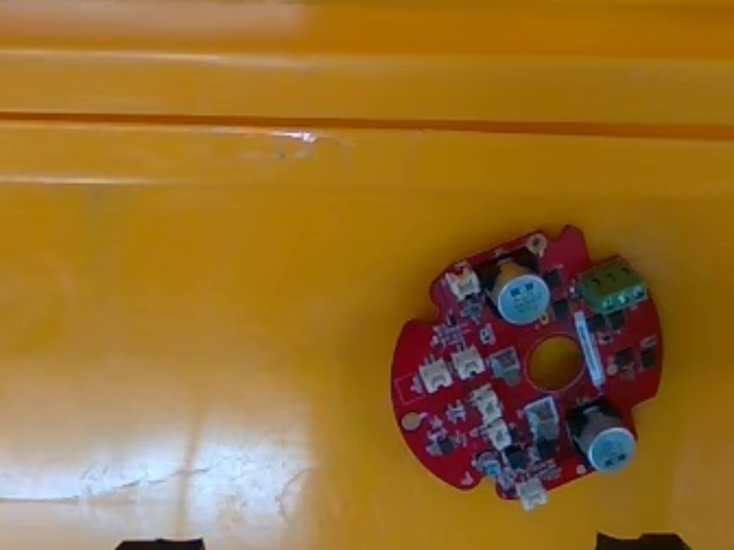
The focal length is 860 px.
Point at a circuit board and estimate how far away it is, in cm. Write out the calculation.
Position in the image: (488, 383)
Edge pixels: (401, 426), (656, 312)
Span in pixels = sqrt((656 - 401)**2 + (426 - 312)**2) = 279 px
Actual span ~ 9.0 cm
Distance = focal length * actual span / span in pixels = 860 * 9.0 / 279 = 27.7 cm
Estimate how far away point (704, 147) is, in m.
0.197
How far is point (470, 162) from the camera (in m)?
0.196
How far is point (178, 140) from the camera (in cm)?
19.2
